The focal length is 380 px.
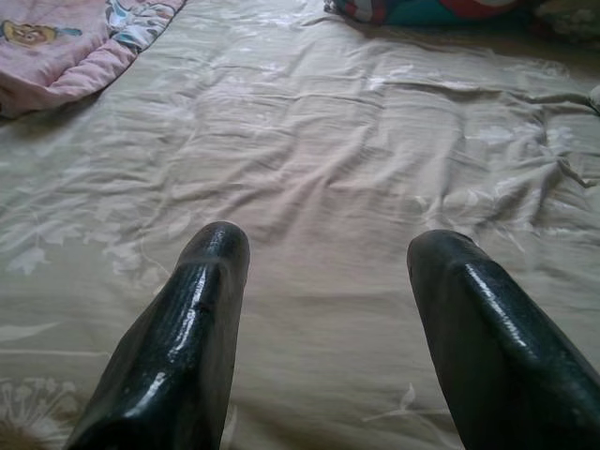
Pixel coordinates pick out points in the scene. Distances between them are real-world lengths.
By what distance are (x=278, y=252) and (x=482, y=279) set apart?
12.54 inches

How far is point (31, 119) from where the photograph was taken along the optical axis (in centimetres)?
47.8

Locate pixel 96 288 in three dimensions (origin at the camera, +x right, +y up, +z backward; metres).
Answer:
(-0.183, -0.057, -0.336)

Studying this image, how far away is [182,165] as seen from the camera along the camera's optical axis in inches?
18.29

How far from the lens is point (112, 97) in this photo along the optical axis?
21.61 inches

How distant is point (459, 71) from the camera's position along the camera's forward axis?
0.737 m

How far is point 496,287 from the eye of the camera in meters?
0.068

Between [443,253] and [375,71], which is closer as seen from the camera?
[443,253]

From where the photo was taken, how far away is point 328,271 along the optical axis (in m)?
0.373

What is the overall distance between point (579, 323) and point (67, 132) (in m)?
0.618

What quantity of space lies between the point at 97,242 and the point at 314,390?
0.251 m

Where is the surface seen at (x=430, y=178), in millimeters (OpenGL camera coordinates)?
(169, 60, -488)

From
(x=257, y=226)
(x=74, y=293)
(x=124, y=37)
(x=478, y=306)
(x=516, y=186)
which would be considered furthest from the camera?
(x=124, y=37)

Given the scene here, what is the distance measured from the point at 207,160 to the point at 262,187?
3.36 inches

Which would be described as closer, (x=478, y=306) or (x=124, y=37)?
(x=478, y=306)

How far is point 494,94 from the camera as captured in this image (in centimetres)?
68.1

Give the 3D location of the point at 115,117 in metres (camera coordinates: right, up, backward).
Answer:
(-0.254, 0.147, -0.516)

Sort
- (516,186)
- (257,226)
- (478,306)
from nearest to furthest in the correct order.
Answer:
1. (478,306)
2. (257,226)
3. (516,186)

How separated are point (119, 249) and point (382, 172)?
1.053 ft

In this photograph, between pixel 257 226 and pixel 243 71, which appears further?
pixel 243 71

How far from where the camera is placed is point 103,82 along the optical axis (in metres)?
0.561

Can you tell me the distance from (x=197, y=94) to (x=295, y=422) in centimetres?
49.1

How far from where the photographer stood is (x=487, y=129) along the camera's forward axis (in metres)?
0.605
